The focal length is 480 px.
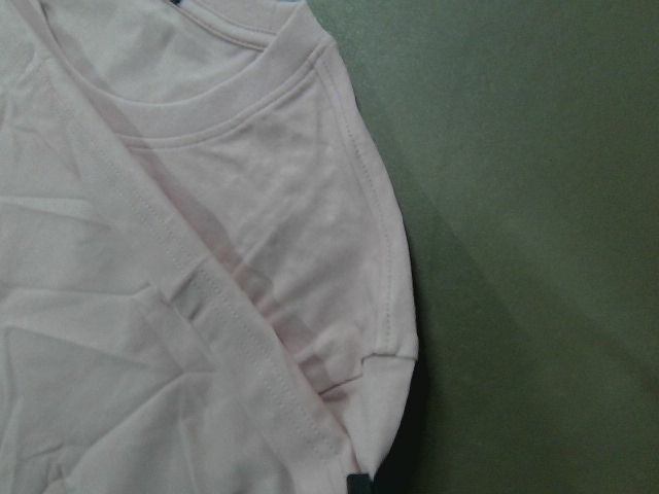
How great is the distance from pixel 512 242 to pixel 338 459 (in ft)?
0.342

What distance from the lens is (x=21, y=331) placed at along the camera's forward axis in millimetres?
215

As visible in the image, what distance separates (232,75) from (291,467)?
16.5cm

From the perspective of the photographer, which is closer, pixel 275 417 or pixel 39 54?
pixel 275 417

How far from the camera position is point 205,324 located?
7.75 inches

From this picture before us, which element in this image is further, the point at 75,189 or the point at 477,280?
the point at 75,189

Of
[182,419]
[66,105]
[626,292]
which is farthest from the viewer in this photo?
[66,105]

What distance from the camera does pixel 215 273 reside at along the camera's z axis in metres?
0.195

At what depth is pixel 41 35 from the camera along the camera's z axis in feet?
0.747

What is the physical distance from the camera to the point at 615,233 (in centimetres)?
17.6

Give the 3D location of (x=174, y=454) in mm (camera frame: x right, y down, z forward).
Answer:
(-64, 86, 196)

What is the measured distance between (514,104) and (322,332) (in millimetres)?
118

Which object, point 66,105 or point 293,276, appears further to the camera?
point 66,105

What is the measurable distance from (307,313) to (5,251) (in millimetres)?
146

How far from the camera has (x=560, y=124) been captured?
0.601 ft

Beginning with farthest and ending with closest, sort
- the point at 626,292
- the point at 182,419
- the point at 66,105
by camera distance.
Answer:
the point at 66,105 > the point at 182,419 > the point at 626,292

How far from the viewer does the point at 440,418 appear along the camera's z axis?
0.181 metres

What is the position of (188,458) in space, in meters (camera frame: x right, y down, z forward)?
(-0.058, 0.087, 0.195)

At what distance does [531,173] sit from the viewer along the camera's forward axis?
0.602 feet

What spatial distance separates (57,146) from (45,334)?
0.086 metres

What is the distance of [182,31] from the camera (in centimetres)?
21.6

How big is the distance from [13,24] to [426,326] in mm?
242

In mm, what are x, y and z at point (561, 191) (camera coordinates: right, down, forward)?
(88, -20, 181)
